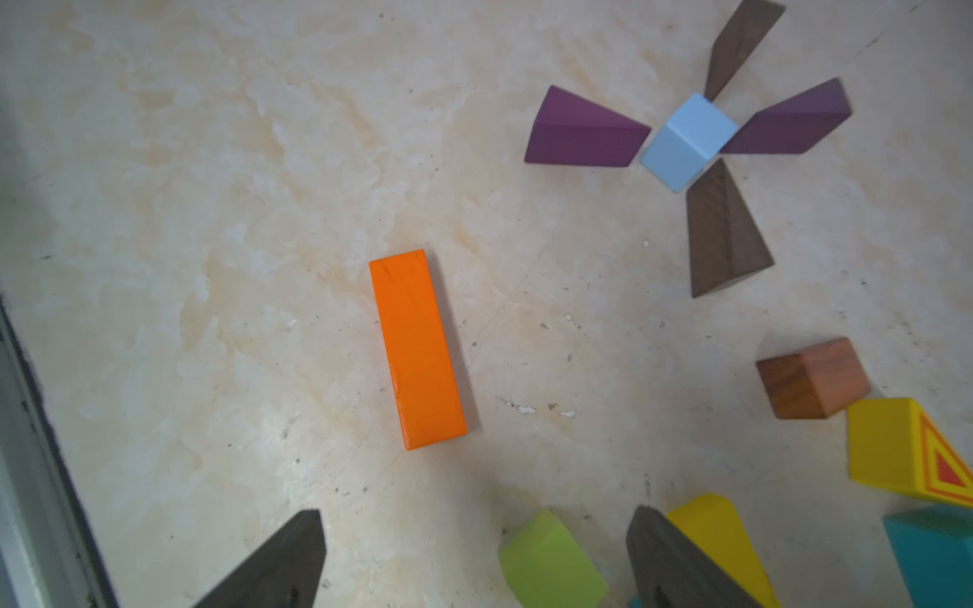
wrist-cam gripper alignment to the blue cube located at x=697, y=129:
Right by 4 inches, up by 4 inches.
the blue cube located at x=697, y=129 forward separation from fingertips along the approach axis:
6 inches.
side offset from the gripper to the reddish-brown block located at x=816, y=381:
Right by 6 inches.
the reddish-brown block located at x=816, y=381 forward separation from fingertips along the approach axis:
3 inches.
